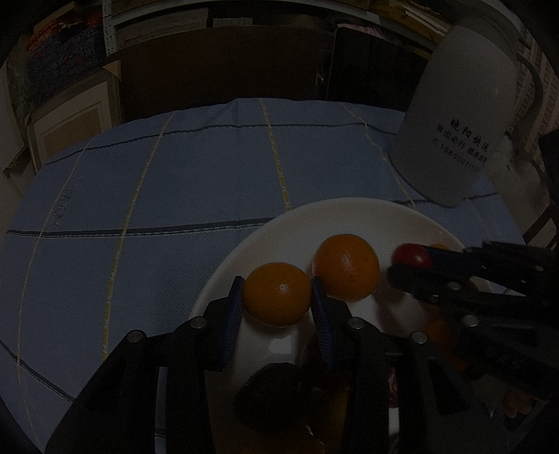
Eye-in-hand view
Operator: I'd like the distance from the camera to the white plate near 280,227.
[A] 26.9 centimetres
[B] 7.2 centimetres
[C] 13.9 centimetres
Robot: C
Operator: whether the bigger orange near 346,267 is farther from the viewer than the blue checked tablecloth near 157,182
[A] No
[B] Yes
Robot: A
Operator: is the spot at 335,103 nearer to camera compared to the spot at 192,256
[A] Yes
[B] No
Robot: B
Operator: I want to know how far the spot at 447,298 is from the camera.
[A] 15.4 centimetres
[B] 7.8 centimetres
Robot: B
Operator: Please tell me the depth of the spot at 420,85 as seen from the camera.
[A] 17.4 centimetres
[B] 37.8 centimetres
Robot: A
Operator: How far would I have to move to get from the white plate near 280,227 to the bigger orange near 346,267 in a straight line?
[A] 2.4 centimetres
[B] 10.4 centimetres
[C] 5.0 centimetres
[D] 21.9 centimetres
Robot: C
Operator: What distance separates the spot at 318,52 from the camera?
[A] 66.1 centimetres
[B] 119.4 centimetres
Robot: A
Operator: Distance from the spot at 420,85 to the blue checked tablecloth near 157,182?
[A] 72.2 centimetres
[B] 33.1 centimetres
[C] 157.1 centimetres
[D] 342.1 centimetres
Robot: B
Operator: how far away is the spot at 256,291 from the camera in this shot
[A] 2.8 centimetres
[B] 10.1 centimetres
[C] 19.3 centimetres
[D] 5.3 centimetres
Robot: B
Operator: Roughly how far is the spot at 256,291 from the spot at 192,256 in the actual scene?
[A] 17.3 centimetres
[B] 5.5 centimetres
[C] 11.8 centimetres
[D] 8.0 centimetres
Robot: D
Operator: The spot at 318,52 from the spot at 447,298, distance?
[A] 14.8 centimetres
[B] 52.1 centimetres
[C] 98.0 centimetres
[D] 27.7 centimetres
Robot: C
